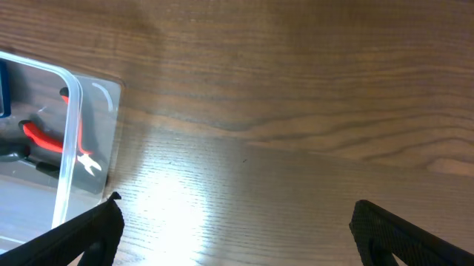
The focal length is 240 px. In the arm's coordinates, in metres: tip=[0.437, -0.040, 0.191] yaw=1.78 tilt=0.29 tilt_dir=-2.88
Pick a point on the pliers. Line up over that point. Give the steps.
Pliers: at (43, 140)
Going straight down, the gripper lands at: (238, 137)
Offset right in the picture ~ -0.240 m
Offset up in the picture ~ -0.005 m
Picture right, in the arm's axes = (cos(yaw), sin(yaw)) = (cos(1.78), sin(1.78)) = (-0.208, 0.978)
Picture up, in the arm's axes = (-sin(yaw), cos(yaw)) = (-0.978, -0.208)
Move = offset right * picture right + offset up * picture up = -0.240 * (-0.208, 0.978) + (-0.005) * (-0.978, -0.208) = (0.055, -0.234) m
Goal = tip + move = (0.437, -0.040) + (0.055, -0.234) = (0.492, -0.274) m
Length of the move = sqrt(0.055**2 + (-0.234)**2) = 0.240 m
Lined up before the move (within 0.02 m)? 0.240 >= 0.02, so no
